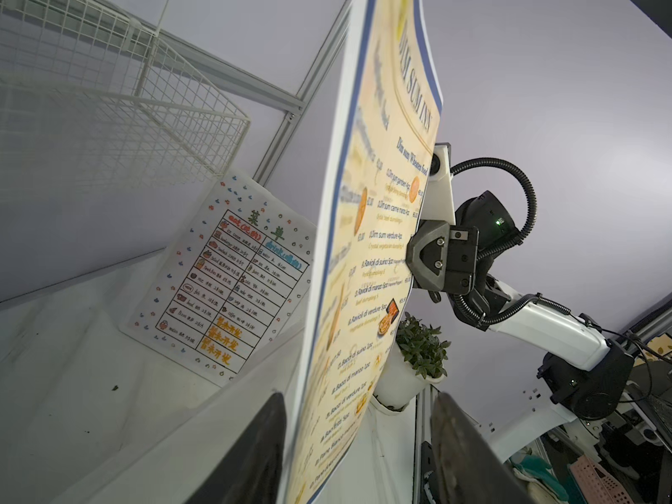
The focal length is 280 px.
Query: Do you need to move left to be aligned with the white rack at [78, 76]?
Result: yes
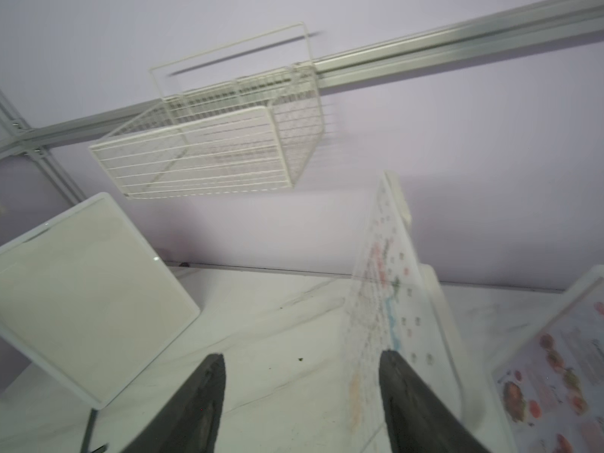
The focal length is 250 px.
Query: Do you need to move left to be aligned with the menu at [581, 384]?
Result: no
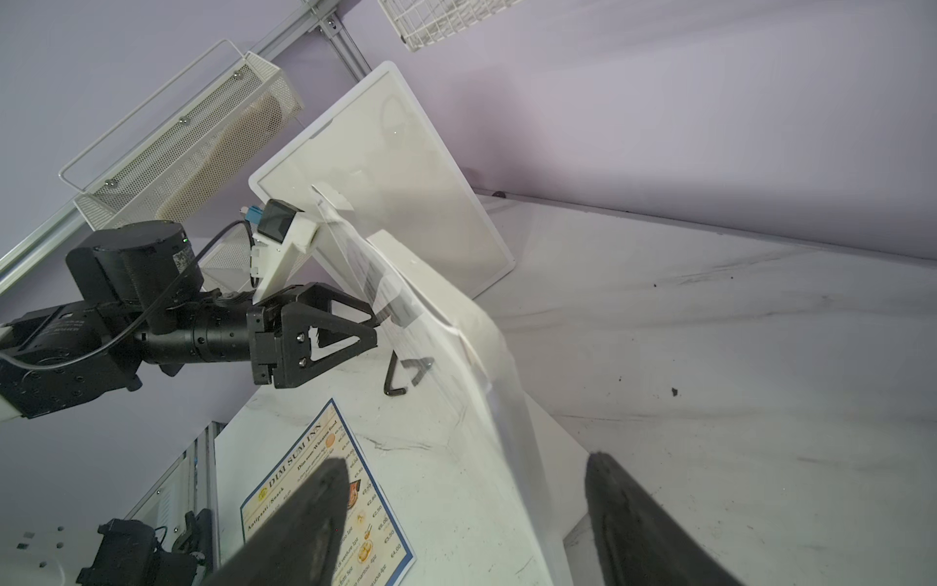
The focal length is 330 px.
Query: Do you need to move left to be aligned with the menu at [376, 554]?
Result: yes
